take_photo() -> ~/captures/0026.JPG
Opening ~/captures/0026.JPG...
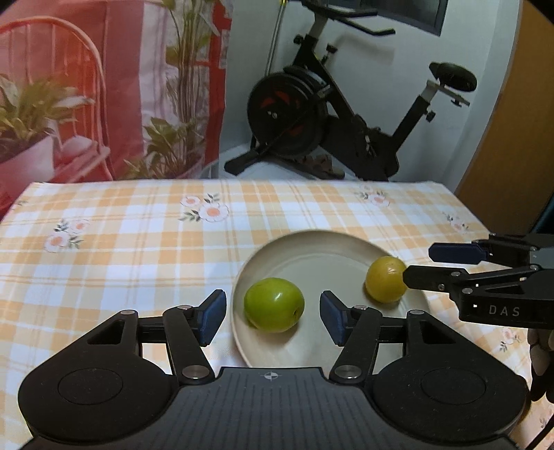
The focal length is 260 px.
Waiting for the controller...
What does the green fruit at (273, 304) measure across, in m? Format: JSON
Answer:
{"answer_m": 0.05}
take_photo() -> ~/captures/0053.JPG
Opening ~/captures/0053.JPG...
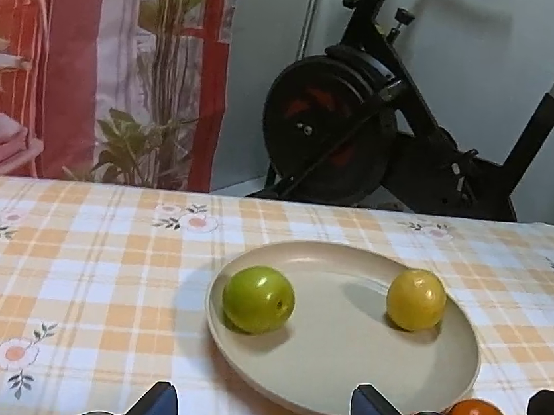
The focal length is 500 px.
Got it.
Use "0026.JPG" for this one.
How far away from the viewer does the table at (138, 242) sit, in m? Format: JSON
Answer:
{"answer_m": 0.27}
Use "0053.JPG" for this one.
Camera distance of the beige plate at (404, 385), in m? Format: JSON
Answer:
{"answer_m": 0.32}
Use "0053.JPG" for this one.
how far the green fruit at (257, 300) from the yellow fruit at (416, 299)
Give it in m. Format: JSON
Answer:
{"answer_m": 0.12}
